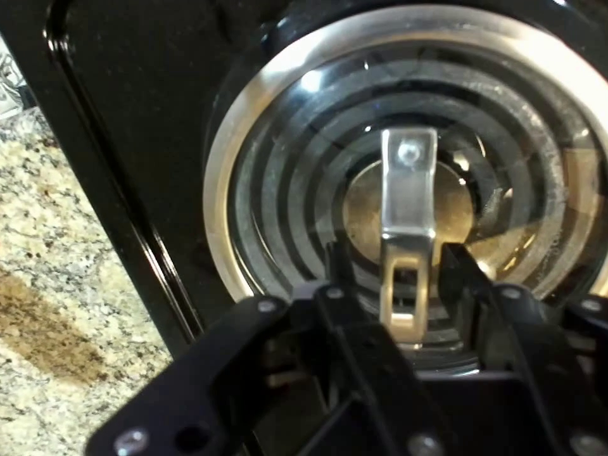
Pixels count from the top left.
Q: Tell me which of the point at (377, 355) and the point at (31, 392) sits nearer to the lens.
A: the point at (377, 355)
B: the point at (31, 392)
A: A: the point at (377, 355)
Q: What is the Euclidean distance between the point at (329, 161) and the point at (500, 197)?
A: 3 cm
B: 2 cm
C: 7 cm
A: C: 7 cm
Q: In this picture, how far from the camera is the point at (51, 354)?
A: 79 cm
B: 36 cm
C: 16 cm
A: B: 36 cm
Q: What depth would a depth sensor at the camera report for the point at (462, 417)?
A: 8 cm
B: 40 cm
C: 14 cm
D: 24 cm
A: A: 8 cm
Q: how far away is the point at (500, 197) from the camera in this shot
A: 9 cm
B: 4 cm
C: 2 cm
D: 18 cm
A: D: 18 cm
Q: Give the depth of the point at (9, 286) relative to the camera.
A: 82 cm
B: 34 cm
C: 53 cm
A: B: 34 cm
